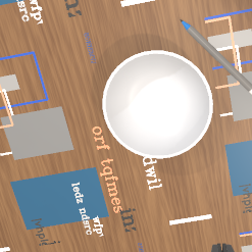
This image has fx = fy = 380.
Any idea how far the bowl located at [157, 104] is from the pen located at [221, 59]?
Approx. 8.0 centimeters
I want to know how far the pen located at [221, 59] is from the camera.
Approx. 37.2 centimeters
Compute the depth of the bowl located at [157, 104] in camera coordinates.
Approx. 39.8 centimeters
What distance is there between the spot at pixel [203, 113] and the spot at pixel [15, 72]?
Approx. 19.7 centimeters
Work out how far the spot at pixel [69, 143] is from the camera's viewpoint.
Approx. 42.9 centimeters
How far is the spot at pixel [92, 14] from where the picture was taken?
Approx. 38.8 centimeters
